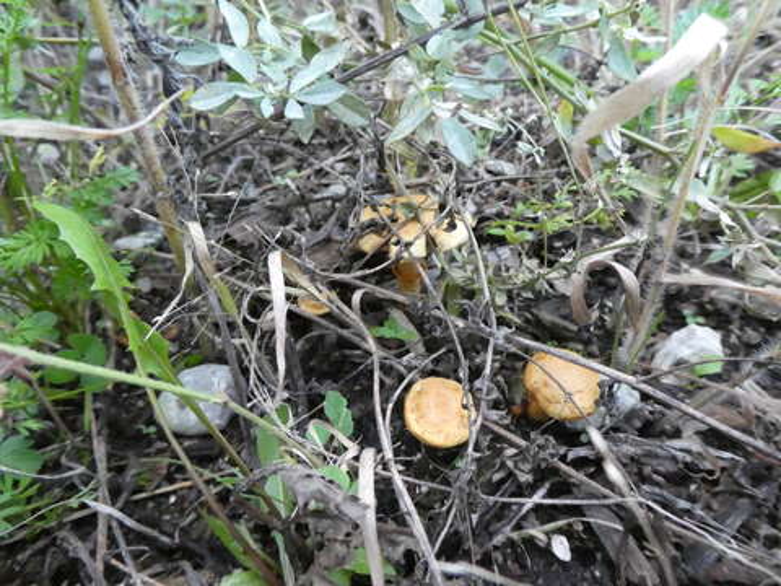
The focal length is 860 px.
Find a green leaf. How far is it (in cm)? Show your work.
Pixel: (113, 287)
Opposite edges: (54, 204), (174, 383)
Size in pixels = √((174 − 54)² + (383 − 204)²) = 216 px
Physical size ≈ 7.3 cm
Distance = focal length × physical size ÷ size in pixels = 860 × 7.3 ÷ 216 = 29.1 cm
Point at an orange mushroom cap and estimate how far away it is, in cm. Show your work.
Pixel: (438, 412)
Opposite edges: (418, 381), (458, 445)
Size in pixels = √((458 − 418)² + (445 − 381)²) = 75 px
Physical size ≈ 2.7 cm
Distance = focal length × physical size ÷ size in pixels = 860 × 2.7 ÷ 75 = 31.0 cm
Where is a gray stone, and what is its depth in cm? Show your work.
Pixel: (202, 384)
Opposite edges: (171, 428), (230, 368)
Size in pixels = √((230 − 171)² + (428 − 368)²) = 84 px
Physical size ≈ 3.3 cm
Distance = focal length × physical size ÷ size in pixels = 860 × 3.3 ÷ 84 = 33.8 cm
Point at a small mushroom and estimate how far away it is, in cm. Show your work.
Pixel: (410, 235)
Opposite edges: (362, 236), (467, 236)
Size in pixels = 467 − 362 = 105 px
Physical size ≈ 4.2 cm
Distance = focal length × physical size ÷ size in pixels = 860 × 4.2 ÷ 105 = 34.4 cm
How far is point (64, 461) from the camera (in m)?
0.317
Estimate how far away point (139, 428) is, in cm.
34.3
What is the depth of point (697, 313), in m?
0.363
